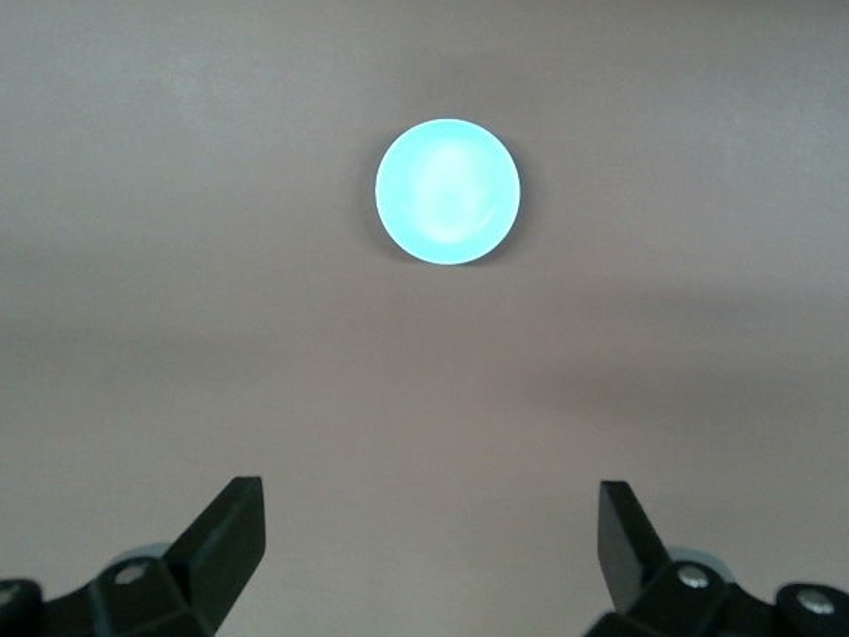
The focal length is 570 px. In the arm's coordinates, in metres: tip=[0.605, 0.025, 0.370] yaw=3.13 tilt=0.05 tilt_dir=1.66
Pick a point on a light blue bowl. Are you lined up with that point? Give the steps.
Light blue bowl: at (446, 180)
Going straight down, the gripper lands at: (456, 283)
Gap right in the image ≈ -0.008 m
Gap up in the image ≈ 0.095 m
Image right, in the arm's axes = (cos(yaw), sin(yaw)) = (cos(3.13), sin(3.13)) = (-1.000, 0.012)
Image up, in the arm's axes = (-sin(yaw), cos(yaw)) = (-0.012, -1.000)
Move = gap right · image right + gap up · image up = -0.008 · (-1.000, 0.012) + 0.095 · (-0.012, -1.000) = (0.007, -0.095) m
Goal = tip + move = (0.605, 0.025) + (0.007, -0.095) = (0.612, -0.070) m
Distance to move = √(0.007² + (-0.095)²) = 0.095 m
Lined up (within 0.02 m)? 0.095 ≥ 0.02, so no
